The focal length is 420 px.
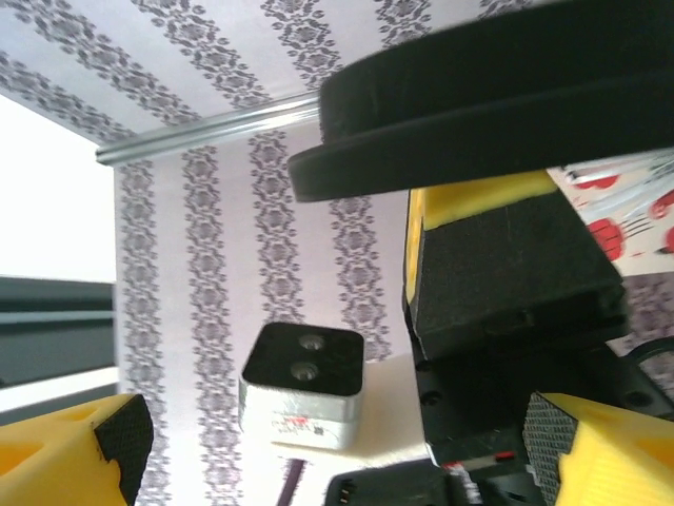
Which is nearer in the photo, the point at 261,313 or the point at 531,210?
the point at 531,210

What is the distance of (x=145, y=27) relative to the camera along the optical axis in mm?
519

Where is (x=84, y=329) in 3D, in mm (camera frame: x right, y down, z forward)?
(-1508, 429, 2452)

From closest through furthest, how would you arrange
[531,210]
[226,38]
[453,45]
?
[453,45] < [531,210] < [226,38]

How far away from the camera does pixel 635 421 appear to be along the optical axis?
0.075 metres

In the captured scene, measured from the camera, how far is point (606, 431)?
0.071 meters

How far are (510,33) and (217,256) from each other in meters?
0.728

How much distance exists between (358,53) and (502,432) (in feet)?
2.036

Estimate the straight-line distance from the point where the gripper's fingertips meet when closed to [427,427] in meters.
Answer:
0.037

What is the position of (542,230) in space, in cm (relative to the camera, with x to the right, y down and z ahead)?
(5.4, -0.7, 10.9)

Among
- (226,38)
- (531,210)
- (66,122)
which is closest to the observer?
(531,210)

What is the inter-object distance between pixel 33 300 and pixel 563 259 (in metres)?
2.710

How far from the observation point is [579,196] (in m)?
0.411

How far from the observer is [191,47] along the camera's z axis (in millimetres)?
565

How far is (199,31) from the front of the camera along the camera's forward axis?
53.6 centimetres

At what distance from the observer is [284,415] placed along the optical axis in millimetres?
144

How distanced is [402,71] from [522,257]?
0.235 ft

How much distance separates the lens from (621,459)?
6.4cm

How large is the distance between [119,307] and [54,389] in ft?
5.866

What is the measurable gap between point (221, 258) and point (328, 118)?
0.700m

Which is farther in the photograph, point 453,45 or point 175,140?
point 175,140

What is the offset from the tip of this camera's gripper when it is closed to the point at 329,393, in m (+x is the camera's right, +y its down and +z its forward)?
(-0.003, 0.011, 0.047)

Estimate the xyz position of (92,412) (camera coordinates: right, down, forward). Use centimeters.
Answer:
(-4.8, 3.1, 8.1)

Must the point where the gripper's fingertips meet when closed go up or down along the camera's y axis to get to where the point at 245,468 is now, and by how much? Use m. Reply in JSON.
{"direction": "down", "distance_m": 0.313}

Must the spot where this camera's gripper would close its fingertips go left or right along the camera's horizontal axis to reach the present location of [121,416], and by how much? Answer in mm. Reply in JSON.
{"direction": "left", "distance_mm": 44}

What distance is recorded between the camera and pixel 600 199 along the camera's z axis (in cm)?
40.7

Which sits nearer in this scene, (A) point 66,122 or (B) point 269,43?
(B) point 269,43
